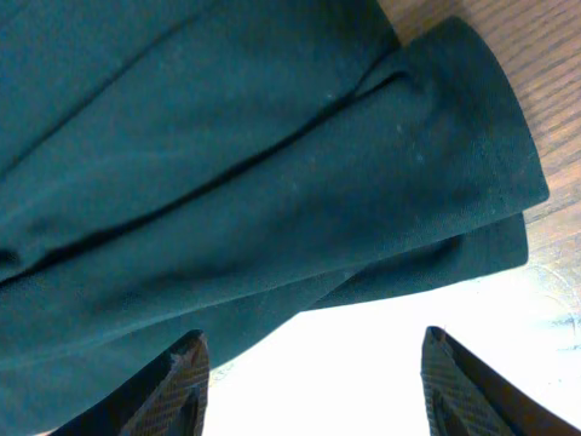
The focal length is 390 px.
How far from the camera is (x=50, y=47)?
8.36 inches

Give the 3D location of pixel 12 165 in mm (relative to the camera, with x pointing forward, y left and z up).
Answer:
(236, 162, 31)

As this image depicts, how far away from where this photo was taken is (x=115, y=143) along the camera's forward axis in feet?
0.722

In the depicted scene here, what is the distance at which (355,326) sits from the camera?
220 mm

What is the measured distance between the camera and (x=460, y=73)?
6.61 inches

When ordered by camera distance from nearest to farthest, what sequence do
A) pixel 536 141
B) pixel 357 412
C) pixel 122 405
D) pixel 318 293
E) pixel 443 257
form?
pixel 122 405 → pixel 536 141 → pixel 443 257 → pixel 318 293 → pixel 357 412

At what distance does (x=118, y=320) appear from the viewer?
241 millimetres

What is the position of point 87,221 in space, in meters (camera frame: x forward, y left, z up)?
(0.239, 0.120, -0.002)

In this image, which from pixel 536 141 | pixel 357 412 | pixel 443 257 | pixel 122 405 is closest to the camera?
pixel 122 405

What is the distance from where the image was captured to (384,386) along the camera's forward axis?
22.7cm

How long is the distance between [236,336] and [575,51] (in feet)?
0.727

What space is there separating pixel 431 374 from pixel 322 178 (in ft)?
0.420

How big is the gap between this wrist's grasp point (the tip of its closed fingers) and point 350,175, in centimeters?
11.7

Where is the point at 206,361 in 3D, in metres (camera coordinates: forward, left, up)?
(0.100, 0.021, -0.036)

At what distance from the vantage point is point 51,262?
9.90 inches

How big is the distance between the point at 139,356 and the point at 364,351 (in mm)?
144

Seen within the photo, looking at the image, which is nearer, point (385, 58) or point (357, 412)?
point (385, 58)

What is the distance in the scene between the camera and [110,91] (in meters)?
0.212

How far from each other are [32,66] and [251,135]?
12.7 centimetres

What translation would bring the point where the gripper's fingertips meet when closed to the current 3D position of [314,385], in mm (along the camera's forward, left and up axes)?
(143, -9, -68)

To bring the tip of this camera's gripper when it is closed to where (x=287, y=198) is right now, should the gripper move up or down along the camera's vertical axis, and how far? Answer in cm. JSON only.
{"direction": "up", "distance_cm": 4.5}

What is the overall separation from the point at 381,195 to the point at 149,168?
0.415ft

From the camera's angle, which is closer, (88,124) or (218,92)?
(218,92)

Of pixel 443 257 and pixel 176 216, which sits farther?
pixel 176 216

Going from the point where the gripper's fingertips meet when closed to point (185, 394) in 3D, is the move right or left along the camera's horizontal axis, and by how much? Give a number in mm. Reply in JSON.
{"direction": "left", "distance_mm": 27}

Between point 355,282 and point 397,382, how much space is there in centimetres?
6.8

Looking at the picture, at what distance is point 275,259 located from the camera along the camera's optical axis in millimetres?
217
